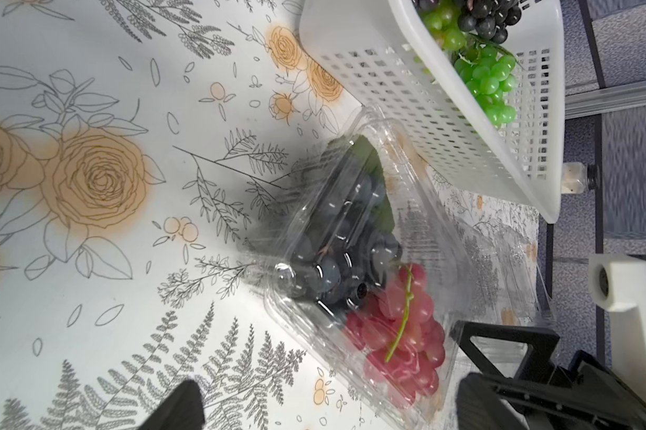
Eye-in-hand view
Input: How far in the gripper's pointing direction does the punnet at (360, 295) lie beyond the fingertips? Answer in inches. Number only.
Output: 3.8
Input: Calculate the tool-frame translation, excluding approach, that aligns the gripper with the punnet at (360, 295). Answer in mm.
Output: 21 right, then 56 down
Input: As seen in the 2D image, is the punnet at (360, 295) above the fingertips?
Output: yes
